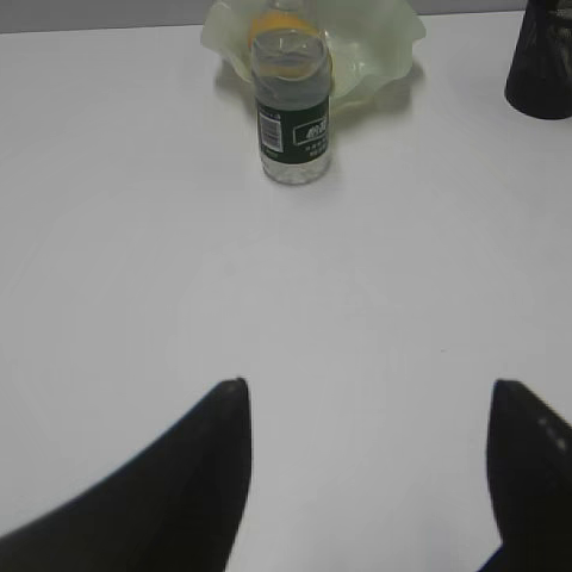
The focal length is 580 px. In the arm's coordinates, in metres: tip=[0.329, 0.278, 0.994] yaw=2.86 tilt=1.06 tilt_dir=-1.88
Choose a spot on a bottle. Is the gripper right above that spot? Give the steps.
Bottle: pixel (290, 53)
Spot straight below the gripper: below the image
Offset right in the image ≈ -0.048 m
Offset up in the image ≈ 0.338 m
Image right, in the arm's axes = (cos(yaw), sin(yaw)) = (cos(2.86), sin(2.86)) = (-0.961, 0.278)
Image up, in the arm's axes = (-sin(yaw), cos(yaw)) = (-0.278, -0.961)
Move = offset right × image right + offset up × image up = -0.048 × (-0.961, 0.278) + 0.338 × (-0.278, -0.961) = (-0.048, -0.338) m
New position = tip + move = (0.329, 0.278) + (-0.048, -0.338) = (0.281, -0.060) m
Length of the move = √((-0.048)² + (-0.338)²) = 0.341 m
Lined up (within 0.02 m)? 0.341 ≥ 0.02, so no
